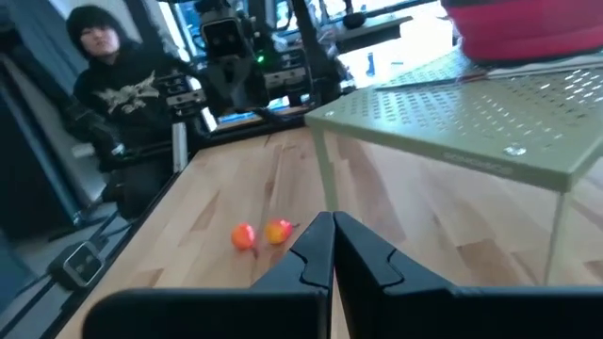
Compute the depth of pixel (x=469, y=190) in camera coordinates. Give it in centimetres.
39.3 cm
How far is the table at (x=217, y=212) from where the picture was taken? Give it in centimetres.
49.4 cm
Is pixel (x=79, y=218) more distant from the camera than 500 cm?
no
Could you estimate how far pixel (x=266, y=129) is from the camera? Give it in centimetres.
76.8 cm
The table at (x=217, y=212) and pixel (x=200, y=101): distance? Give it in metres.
0.195 m
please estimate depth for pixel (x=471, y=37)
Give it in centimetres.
31.3 cm
